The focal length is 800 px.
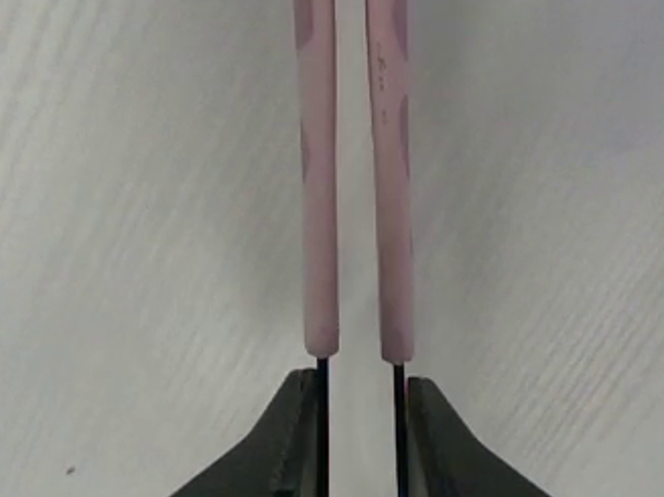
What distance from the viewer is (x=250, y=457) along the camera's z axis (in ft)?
0.332

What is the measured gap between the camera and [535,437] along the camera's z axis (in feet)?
0.620

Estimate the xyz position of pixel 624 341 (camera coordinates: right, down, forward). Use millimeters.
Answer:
(68, 22, 181)

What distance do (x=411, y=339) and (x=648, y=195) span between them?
0.061m

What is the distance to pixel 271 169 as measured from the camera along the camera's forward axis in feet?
0.557

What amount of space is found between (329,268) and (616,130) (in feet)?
0.221

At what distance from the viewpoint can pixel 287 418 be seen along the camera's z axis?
4.64 inches

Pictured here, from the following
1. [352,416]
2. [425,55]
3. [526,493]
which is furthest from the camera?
[352,416]

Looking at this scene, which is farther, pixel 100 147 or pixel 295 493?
pixel 100 147

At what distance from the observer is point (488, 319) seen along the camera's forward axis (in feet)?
0.590

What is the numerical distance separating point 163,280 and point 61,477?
58mm

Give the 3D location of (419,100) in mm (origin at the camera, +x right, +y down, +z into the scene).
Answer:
(18, -30, 165)

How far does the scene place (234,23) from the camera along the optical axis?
16.1 cm

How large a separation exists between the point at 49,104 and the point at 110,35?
1.9 cm

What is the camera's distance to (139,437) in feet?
0.622

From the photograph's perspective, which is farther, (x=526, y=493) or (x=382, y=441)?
(x=382, y=441)

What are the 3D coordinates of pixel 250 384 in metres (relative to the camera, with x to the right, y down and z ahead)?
(-0.019, 0.032, 0.185)

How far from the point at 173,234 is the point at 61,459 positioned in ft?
0.211

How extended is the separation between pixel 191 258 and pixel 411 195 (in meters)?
0.050

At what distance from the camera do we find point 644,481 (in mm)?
193

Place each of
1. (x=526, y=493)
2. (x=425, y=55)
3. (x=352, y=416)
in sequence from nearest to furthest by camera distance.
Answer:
(x=526, y=493), (x=425, y=55), (x=352, y=416)

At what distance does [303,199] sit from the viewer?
17.0cm

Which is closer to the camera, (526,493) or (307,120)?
(526,493)
